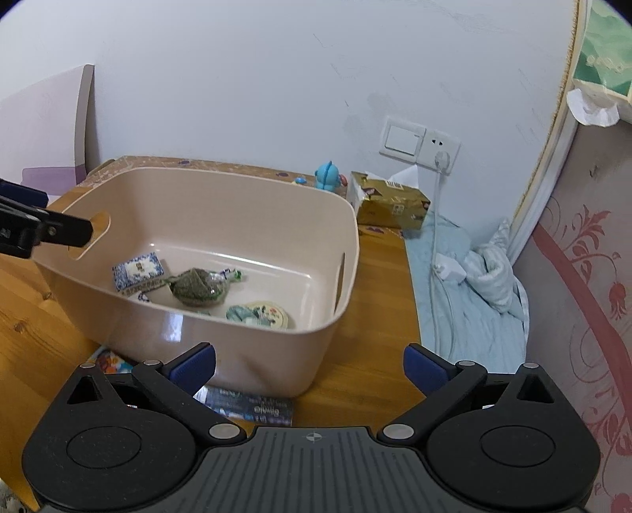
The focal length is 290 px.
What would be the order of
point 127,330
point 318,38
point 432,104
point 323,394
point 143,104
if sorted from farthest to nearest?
point 143,104 > point 432,104 > point 318,38 > point 323,394 > point 127,330

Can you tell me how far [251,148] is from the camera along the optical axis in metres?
0.630

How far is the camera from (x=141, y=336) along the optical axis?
7.52 inches

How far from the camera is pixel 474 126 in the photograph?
0.518 meters

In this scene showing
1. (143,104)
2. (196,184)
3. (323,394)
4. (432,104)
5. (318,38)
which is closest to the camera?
(323,394)

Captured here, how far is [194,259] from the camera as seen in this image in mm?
370

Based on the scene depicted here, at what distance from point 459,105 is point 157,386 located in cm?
68.5

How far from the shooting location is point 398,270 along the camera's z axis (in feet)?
1.418

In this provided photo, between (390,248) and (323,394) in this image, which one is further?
(390,248)

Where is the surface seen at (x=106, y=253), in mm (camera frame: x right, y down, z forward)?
(-260, -31, 302)

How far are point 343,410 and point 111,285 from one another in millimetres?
308

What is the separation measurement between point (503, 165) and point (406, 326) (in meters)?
0.515

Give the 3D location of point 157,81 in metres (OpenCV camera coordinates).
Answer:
(-0.380, -0.478, 0.526)

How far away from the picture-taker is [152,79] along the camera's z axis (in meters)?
0.520

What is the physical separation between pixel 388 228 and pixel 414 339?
0.251m

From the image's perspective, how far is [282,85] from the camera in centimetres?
52.8

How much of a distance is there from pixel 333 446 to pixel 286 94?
65.1 centimetres

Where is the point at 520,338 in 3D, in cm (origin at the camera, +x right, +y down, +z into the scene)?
(40.2, 11.9, 46.3)

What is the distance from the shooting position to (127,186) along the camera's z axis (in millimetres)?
314

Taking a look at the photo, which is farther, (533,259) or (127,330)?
(533,259)

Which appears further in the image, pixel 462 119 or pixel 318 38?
pixel 462 119

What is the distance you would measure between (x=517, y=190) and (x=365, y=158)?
0.398 meters

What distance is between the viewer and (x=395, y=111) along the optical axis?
53.6 centimetres
